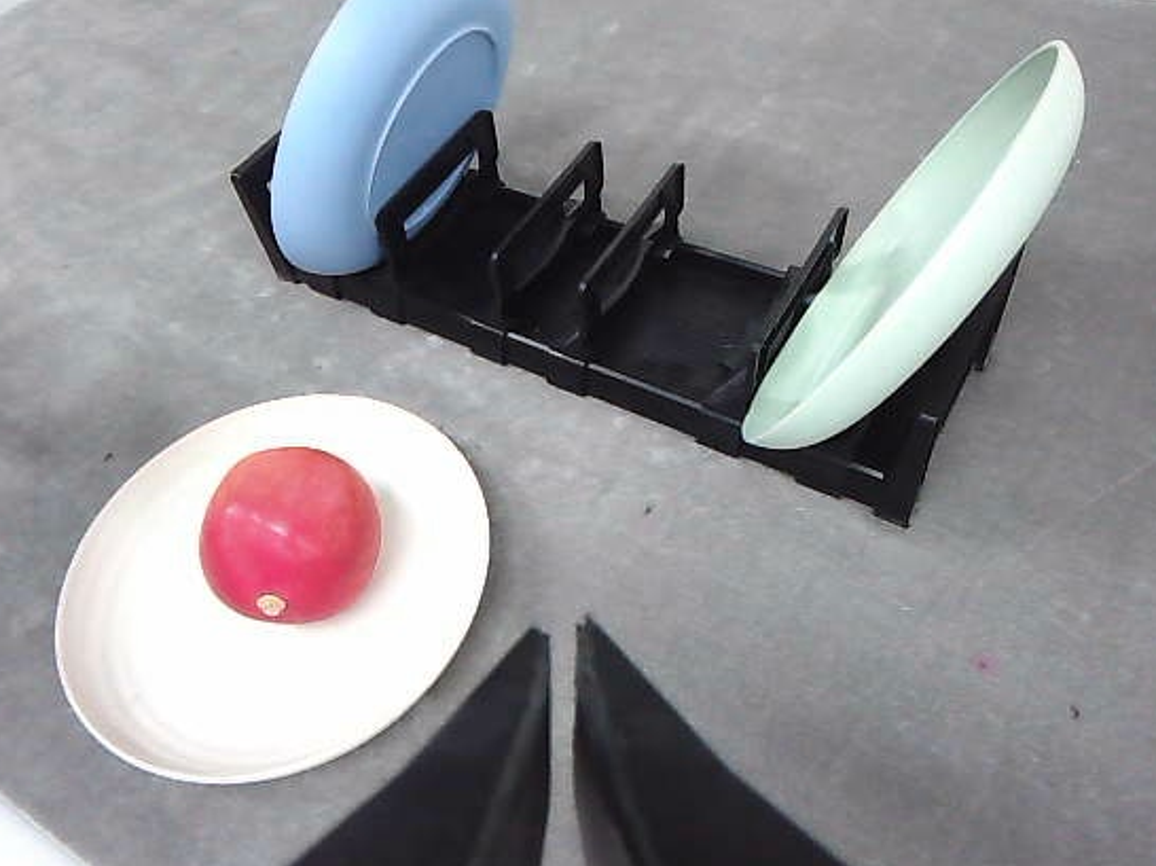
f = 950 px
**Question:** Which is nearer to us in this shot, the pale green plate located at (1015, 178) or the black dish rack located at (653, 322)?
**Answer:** The pale green plate.

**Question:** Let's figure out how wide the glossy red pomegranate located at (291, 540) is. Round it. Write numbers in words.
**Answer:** Eight centimetres.

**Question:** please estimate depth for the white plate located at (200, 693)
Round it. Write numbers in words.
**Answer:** Forty-three centimetres.

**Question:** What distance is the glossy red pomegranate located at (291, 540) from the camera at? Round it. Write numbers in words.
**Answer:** Forty-one centimetres.

